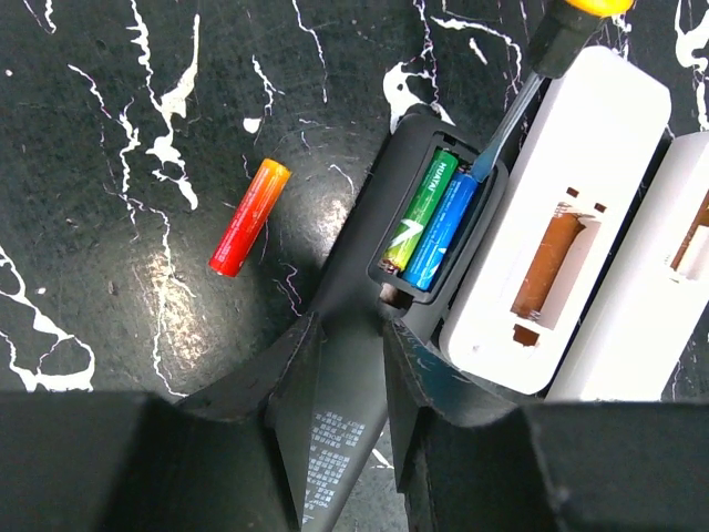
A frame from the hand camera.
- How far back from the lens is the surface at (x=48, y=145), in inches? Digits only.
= 5.5
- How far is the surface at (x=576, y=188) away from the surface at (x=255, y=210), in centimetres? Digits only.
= 11.7
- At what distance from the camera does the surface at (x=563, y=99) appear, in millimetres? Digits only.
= 158
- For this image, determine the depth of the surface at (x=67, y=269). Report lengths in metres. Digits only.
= 0.147
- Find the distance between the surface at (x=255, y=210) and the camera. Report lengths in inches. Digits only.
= 5.8
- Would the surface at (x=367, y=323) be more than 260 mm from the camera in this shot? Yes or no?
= no
